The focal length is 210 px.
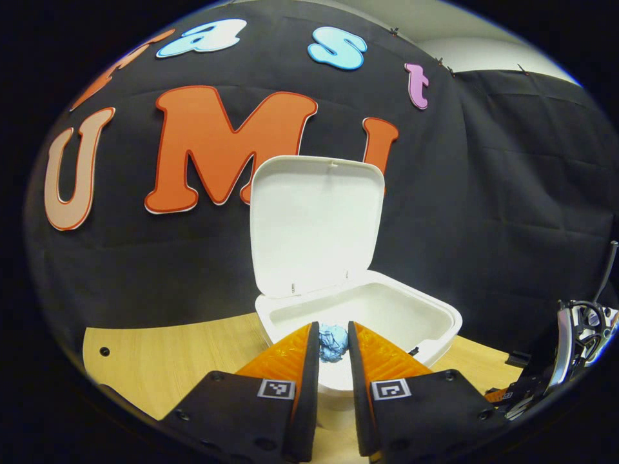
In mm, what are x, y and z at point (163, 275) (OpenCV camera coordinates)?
(-354, 113, 395)

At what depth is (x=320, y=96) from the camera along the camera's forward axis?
1.320ft

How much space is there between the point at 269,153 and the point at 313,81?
0.789 ft

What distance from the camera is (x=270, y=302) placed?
24.8 cm

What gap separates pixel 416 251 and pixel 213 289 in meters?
0.677

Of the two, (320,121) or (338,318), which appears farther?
(320,121)

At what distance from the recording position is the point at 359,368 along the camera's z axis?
7.7 centimetres

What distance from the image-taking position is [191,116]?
299 mm

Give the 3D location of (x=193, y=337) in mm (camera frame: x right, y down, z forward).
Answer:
(-349, 337, 454)

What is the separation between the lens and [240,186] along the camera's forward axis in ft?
1.404

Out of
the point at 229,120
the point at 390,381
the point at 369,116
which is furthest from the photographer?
the point at 369,116

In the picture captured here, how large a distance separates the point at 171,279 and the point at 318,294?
37.8 centimetres

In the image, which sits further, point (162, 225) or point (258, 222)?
point (162, 225)

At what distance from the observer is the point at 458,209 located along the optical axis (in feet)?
1.941

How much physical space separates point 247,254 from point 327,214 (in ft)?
1.004

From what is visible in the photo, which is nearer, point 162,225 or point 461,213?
point 162,225

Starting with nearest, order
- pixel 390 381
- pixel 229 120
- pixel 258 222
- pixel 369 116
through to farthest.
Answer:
pixel 390 381, pixel 258 222, pixel 229 120, pixel 369 116

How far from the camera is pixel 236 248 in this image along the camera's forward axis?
1.582 ft

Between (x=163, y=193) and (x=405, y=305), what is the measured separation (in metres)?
0.489

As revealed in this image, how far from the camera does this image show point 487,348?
1.039ft

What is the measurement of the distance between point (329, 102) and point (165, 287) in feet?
2.148

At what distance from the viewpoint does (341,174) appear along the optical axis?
25.4 cm

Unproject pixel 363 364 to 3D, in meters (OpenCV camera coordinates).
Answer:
(0.025, 0.075, 0.080)
